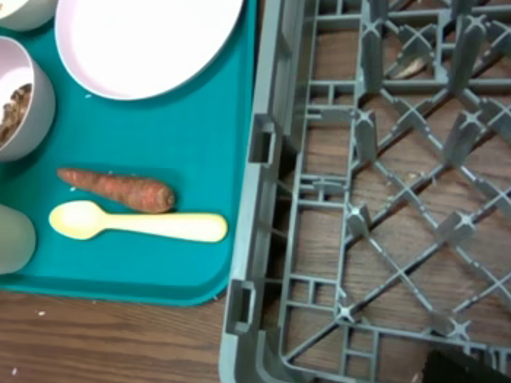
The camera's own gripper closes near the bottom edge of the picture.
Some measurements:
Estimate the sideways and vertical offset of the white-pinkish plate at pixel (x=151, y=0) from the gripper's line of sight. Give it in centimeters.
Left 4.2 cm and up 5.3 cm
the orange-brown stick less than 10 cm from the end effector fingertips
No
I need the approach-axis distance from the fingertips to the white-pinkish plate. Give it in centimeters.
39.8 cm
